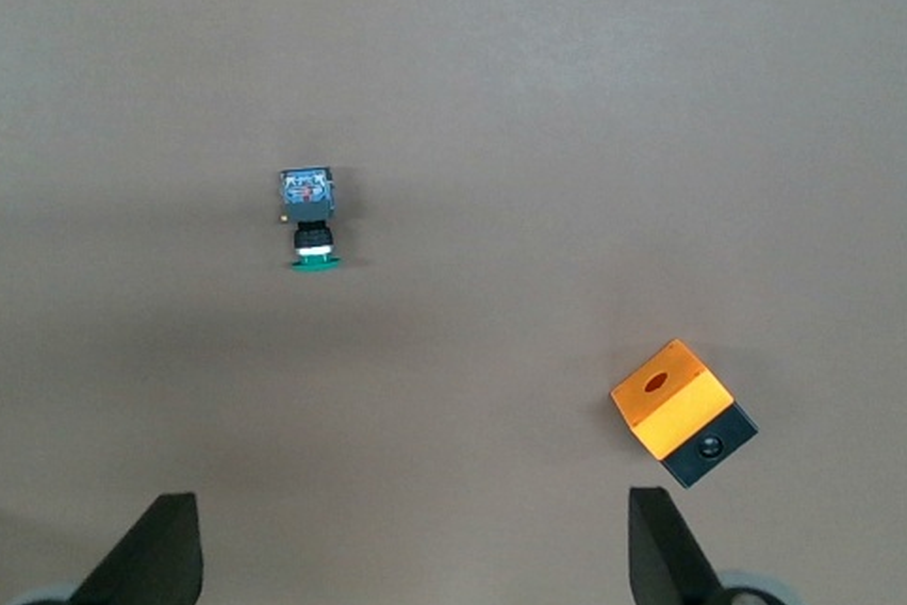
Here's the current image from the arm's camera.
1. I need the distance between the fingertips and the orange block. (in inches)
16.1
